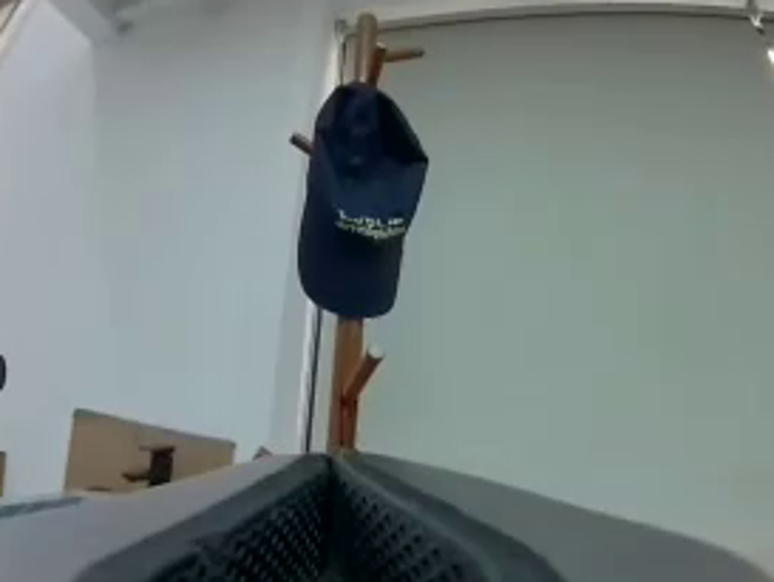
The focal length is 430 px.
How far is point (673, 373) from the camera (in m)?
1.003
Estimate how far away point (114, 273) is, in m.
1.463
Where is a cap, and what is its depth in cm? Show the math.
Position in the image: (367, 168)
Opposite edges: (346, 316), (378, 92)
Apparent span = √((378 - 346)² + (316 - 92)²) = 226 px
True span ≈ 28.6 cm
Distance = focal length × true span / apparent span = 430 × 28.6 / 226 = 54.4 cm
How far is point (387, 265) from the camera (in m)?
0.501
